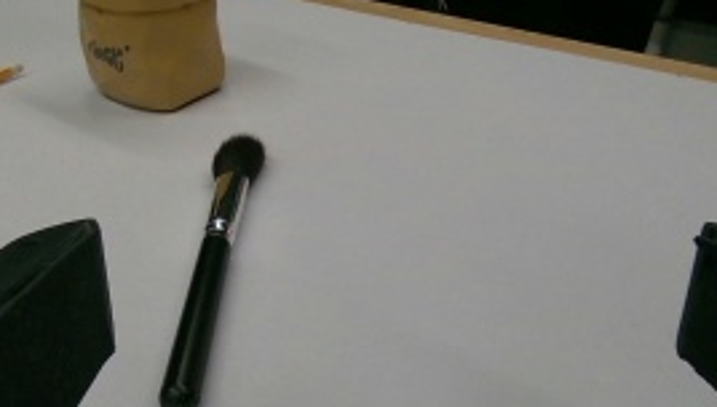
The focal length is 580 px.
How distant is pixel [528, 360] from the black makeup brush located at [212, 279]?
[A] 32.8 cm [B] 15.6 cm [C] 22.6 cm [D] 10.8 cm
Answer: [D] 10.8 cm
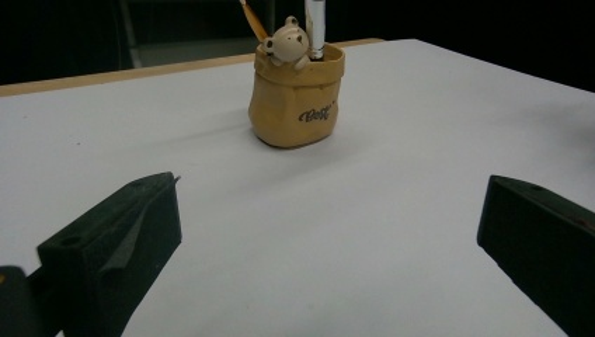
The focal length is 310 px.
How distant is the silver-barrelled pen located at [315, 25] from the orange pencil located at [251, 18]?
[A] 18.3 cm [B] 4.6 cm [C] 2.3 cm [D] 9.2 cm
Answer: [B] 4.6 cm
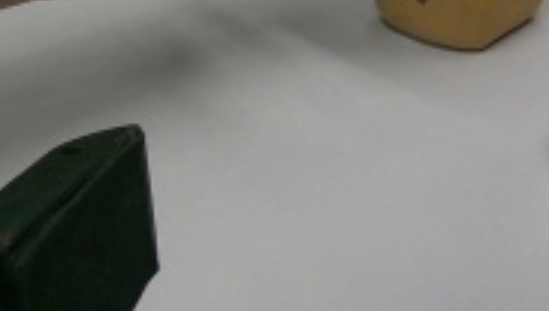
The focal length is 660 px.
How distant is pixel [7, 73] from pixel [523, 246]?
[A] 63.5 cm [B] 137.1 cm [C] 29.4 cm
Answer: [C] 29.4 cm
